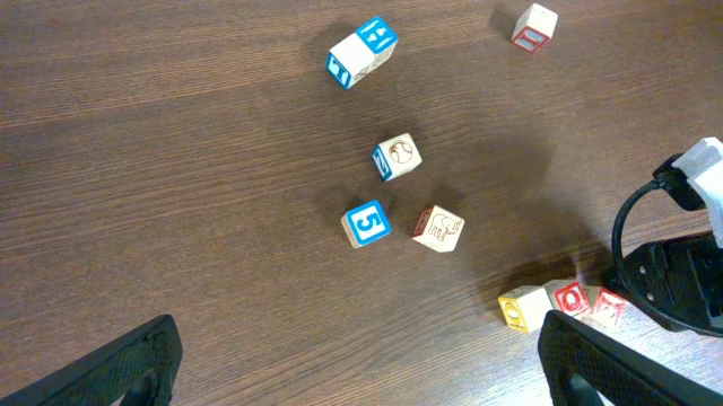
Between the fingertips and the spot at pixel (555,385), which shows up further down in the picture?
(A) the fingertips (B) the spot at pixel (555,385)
(B)
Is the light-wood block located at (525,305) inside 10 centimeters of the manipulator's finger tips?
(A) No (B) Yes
(A)
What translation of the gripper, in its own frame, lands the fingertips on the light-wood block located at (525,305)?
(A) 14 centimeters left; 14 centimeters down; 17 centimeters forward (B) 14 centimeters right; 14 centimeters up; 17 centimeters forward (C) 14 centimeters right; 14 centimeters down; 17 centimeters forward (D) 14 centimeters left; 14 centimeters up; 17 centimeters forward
(C)
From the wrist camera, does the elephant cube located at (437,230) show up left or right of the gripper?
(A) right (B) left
(A)
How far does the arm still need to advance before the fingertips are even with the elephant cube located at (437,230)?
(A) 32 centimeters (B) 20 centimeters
(B)
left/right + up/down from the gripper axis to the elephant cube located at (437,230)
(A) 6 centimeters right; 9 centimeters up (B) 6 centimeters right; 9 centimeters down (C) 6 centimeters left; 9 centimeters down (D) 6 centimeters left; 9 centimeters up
(B)
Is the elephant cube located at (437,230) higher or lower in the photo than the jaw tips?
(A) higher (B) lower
(A)
